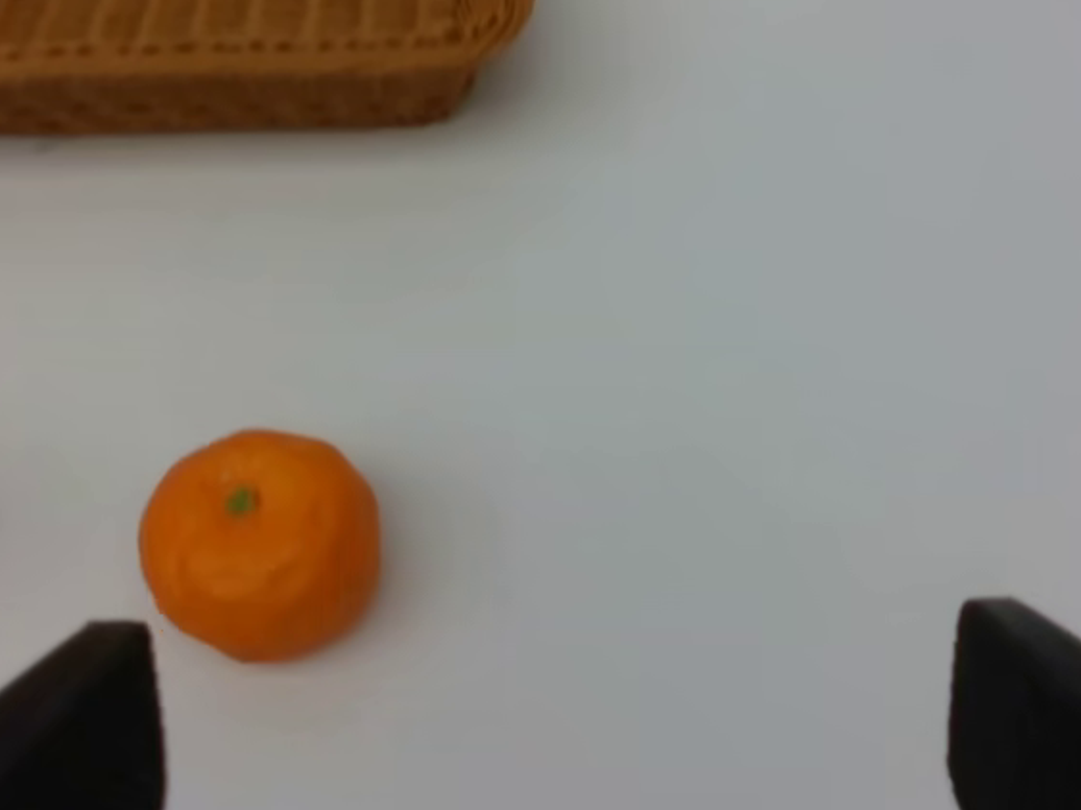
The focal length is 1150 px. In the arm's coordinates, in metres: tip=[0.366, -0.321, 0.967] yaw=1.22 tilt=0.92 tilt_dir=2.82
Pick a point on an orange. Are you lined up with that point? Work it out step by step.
Orange: pixel (260, 544)
Where the gripper would land if lowered vertically: below the image
Gap right in the image ≈ -0.086 m
Gap up in the image ≈ 0.096 m
Image right, in the arm's axes = (cos(yaw), sin(yaw)) = (cos(1.22), sin(1.22)) = (0.344, 0.939)
Image up, in the arm's axes = (-sin(yaw), cos(yaw)) = (-0.939, 0.344)
Move = gap right × image right + gap up × image up = -0.086 × (0.344, 0.939) + 0.096 × (-0.939, 0.344) = (-0.120, -0.048) m
Goal = tip + move = (0.366, -0.321) + (-0.120, -0.048) = (0.246, -0.369) m
Length of the move = √((-0.120)² + (-0.048)²) = 0.129 m
Lined up (within 0.02 m)? 0.129 ≥ 0.02, so no
